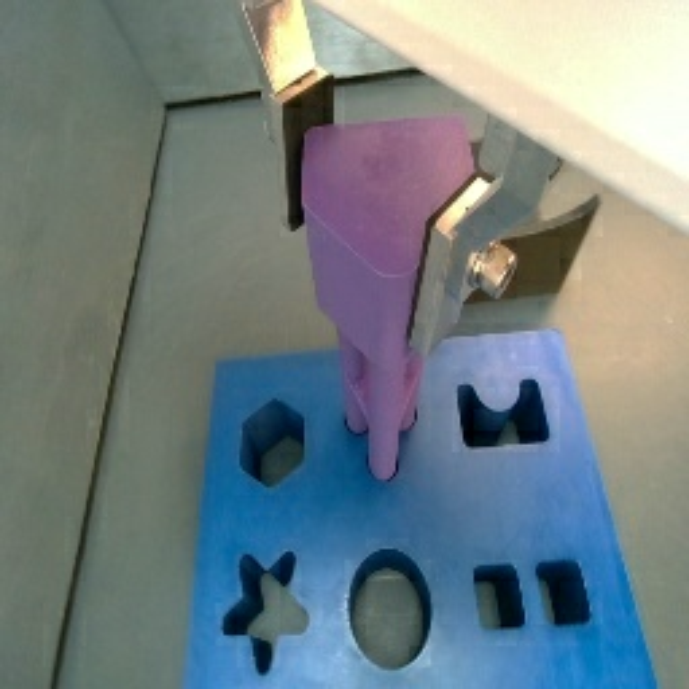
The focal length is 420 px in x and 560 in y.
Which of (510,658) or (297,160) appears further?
(510,658)

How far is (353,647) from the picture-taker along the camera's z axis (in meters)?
0.213

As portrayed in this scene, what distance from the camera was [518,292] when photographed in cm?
33.7

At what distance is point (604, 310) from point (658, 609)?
0.162 m

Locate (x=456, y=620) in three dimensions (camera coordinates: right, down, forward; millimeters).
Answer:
(61, 104, 213)

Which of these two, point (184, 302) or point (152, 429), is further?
point (184, 302)

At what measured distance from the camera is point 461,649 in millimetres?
208

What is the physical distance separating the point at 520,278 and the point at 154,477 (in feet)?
0.982

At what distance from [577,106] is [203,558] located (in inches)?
9.26

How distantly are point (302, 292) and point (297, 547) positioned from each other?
176mm

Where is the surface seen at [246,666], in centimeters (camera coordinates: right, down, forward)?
(-4.6, 12.2, 21.3)

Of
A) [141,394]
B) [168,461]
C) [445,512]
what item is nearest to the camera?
[445,512]

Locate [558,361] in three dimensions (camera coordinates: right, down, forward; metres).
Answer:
(0.139, 0.007, 0.263)

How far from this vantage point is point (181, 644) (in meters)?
0.265

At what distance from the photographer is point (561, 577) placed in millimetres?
236

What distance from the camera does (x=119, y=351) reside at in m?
0.356

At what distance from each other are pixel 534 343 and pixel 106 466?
0.312 meters

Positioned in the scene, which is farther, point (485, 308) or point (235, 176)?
point (235, 176)

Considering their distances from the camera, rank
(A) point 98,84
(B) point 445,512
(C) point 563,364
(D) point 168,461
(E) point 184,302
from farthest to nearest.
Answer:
1. (A) point 98,84
2. (E) point 184,302
3. (D) point 168,461
4. (C) point 563,364
5. (B) point 445,512

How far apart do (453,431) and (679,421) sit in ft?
0.575

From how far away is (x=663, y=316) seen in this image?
0.325m

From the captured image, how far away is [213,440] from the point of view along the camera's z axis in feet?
0.863

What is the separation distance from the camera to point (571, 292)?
0.340 meters
